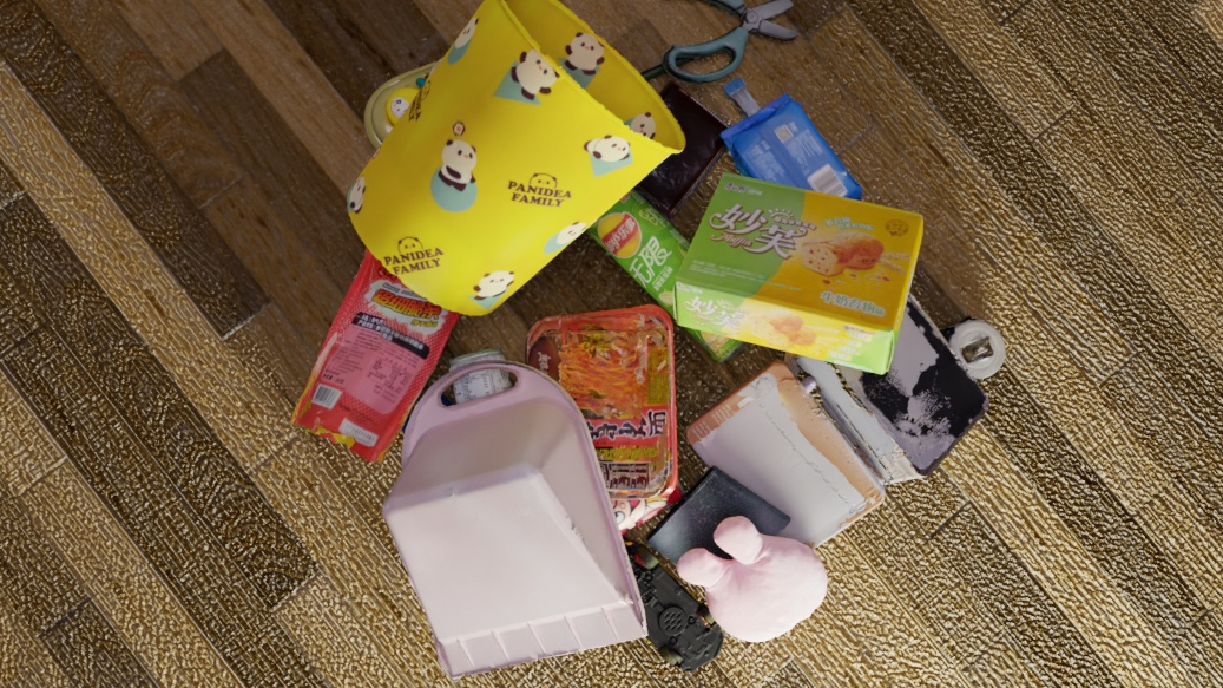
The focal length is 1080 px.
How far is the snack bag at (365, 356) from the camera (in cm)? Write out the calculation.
Opposite edges: (411, 290), (333, 442)
True size parallel to the image plane ≈ 17.4 cm
Apparent size = √((411 - 333)² + (442 - 290)²) = 171 px
Distance from the camera = focal length · true size / apparent size = 1080 · 17.4 / 171 = 109.9 cm
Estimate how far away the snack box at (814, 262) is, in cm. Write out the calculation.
Opposite edges: (689, 246), (907, 298)
True size parallel to the image plane ≈ 21.7 cm
Apparent size = √((907 - 689)² + (298 - 246)²) = 224 px
Distance from the camera = focal length · true size / apparent size = 1080 · 21.7 / 224 = 104.6 cm
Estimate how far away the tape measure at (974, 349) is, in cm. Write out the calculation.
Opposite edges: (961, 322), (995, 374)
True size parallel to the image plane ≈ 6.6 cm
Apparent size = √((995 - 961)² + (374 - 322)²) = 62 px
Distance from the camera = focal length · true size / apparent size = 1080 · 6.6 / 62 = 115.0 cm
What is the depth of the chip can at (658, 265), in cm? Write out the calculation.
Opposite edges: (608, 211), (742, 344)
True size parallel to the image plane ≈ 19.6 cm
Apparent size = √((742 - 608)² + (344 - 211)²) = 189 px
Distance from the camera = focal length · true size / apparent size = 1080 · 19.6 / 189 = 112.0 cm
